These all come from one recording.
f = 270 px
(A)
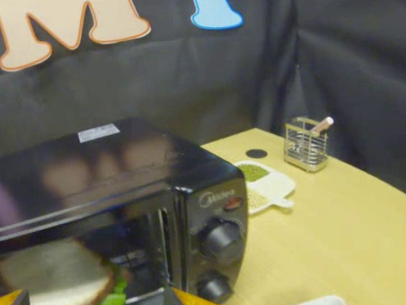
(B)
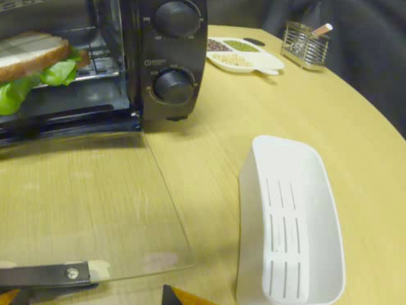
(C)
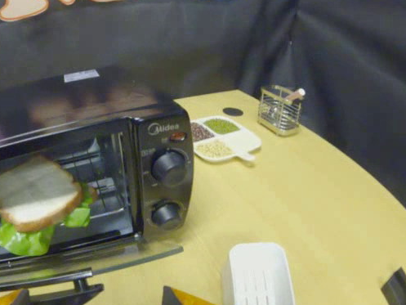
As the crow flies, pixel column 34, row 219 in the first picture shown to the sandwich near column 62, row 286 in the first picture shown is 0.089 m.
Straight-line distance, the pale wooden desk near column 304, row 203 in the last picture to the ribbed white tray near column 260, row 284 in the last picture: 0.224 m.
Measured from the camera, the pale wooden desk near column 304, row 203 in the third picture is 0.437 m away.
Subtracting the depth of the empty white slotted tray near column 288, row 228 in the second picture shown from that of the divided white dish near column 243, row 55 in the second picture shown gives 0.267 m.
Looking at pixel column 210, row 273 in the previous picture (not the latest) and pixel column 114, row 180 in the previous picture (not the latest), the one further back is pixel column 114, row 180 in the previous picture (not the latest).
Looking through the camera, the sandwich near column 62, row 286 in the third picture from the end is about 0.168 m away.
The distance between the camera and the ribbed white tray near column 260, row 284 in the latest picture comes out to 0.252 m.
